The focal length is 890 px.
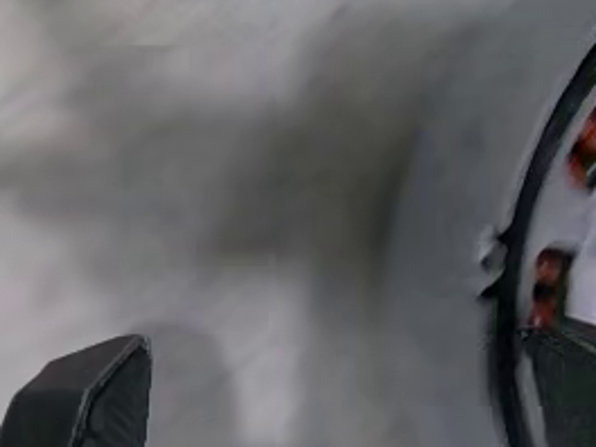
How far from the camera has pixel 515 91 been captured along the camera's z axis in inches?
4.54

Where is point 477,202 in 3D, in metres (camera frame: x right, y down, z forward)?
(0.022, -0.002, 0.113)

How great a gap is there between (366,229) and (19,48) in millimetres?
51

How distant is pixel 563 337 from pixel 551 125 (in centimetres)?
3.0

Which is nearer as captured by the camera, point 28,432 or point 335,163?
point 28,432

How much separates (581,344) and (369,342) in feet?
0.121

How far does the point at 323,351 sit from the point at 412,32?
0.148 ft

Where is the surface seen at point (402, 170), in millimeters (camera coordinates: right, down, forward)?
(14, -7, 125)

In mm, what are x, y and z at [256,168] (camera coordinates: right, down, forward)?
(-5, -7, 117)

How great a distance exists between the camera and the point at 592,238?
0.116 m

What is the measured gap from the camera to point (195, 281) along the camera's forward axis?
0.114 meters

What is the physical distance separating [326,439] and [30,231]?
50mm

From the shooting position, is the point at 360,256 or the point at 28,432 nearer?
the point at 28,432

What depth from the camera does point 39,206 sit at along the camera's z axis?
0.105 meters

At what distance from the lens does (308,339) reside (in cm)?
12.1

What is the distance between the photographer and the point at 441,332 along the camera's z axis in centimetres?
11.8

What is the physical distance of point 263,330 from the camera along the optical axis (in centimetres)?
11.9

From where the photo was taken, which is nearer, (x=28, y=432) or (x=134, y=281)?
(x=28, y=432)

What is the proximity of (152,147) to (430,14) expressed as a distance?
0.043 meters

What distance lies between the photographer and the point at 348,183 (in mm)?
122

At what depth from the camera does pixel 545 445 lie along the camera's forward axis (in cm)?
11.3
